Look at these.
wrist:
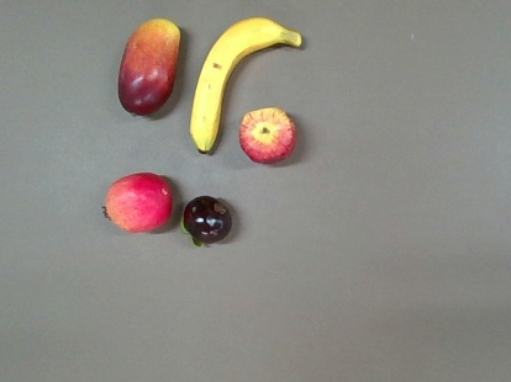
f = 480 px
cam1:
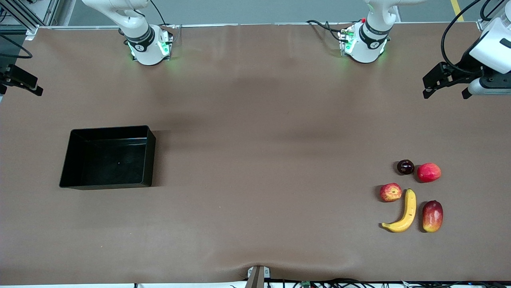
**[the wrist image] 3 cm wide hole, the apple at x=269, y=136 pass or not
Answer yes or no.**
no

